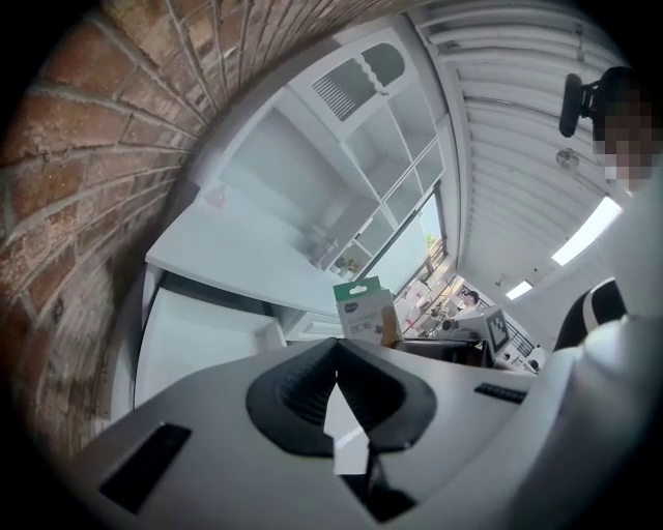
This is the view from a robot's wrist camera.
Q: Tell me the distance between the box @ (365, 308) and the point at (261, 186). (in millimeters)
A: I'd say 844 mm.
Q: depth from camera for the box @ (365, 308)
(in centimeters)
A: I'd say 18.6 cm.
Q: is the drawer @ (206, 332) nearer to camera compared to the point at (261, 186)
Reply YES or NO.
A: YES
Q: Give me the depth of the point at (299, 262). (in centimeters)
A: Maybe 74.1 cm.
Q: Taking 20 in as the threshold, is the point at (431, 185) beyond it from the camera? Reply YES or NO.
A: YES
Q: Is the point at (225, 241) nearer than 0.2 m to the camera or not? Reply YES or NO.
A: NO
